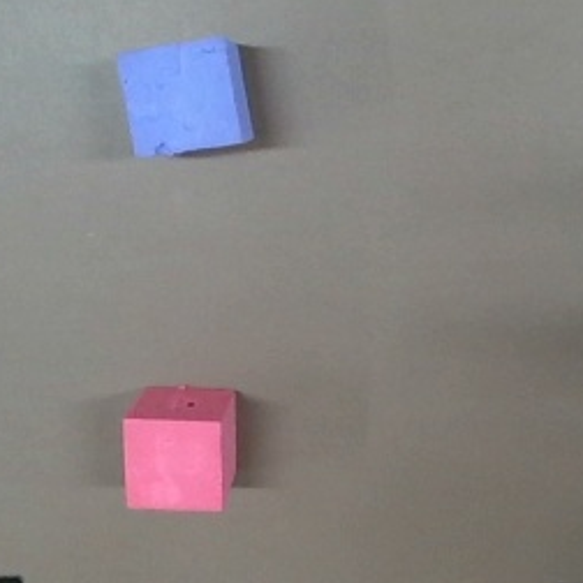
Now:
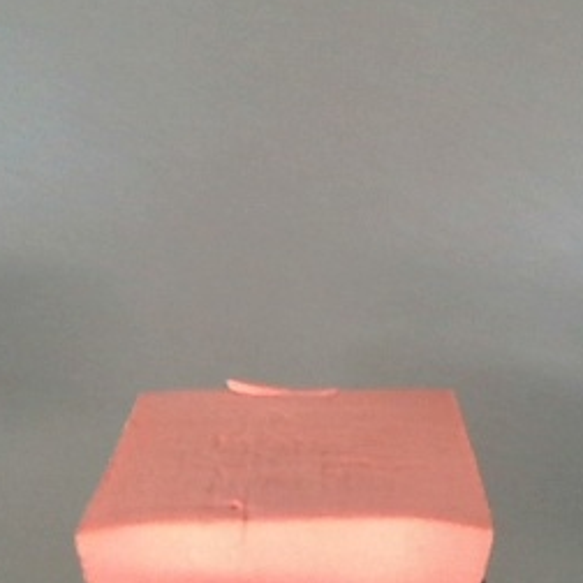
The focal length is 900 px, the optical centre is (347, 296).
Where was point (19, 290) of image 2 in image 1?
[486, 42]
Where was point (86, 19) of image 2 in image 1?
out of view
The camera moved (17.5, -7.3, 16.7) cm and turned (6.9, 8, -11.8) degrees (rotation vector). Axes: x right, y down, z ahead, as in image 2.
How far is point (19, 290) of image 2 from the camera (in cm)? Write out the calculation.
Same point in image 1: (486, 42)
Lens distortion: small
Without the rotation = (486, 42) rotated by (-6.9, -8, 11.8) degrees = (394, 178)
Parallax in x = 394 - 19 = 375 px
Pixels from centre = 394 - 347 = 47 px
Depth = (focal length × move right - pixels from centre × move ahead) / parallax = (900 × 17.5 - 47 × 16.7) / 375 = (15750 - 784.9) / 375 = 14965.1 / 375 = 39.9 cm
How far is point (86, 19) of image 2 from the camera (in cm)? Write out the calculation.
Same point in image 1: out of view, so can't triangulate
Depth ≈ 38.8 cm
